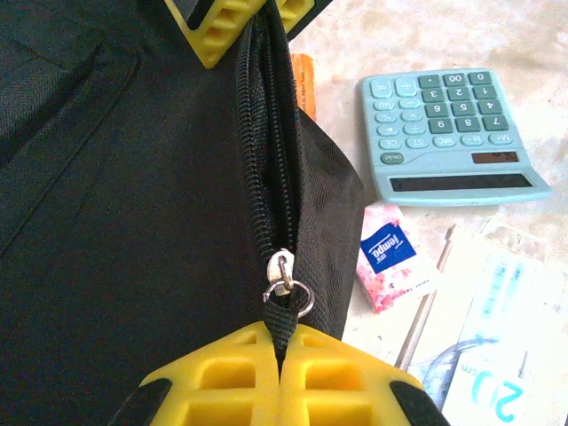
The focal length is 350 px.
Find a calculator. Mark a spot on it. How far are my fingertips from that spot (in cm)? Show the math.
Where the fingertips would meet: at (281, 343), depth ≈ 9.4 cm
Calculator: at (445, 142), depth ≈ 27.7 cm
Ahead = object depth - fingertip depth = 27.7 - 9.4 = 18.3 cm
Right of the fingertips ≈ 13.3 cm
Down from the fingertips ≈ -9.3 cm
Total distance = √(ahead² + right² + down²) = √(18.3² + 13.3² + (-9.3)²) = 24.5 cm
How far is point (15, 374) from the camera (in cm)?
19.9
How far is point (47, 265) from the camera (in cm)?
20.8
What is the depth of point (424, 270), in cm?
24.3
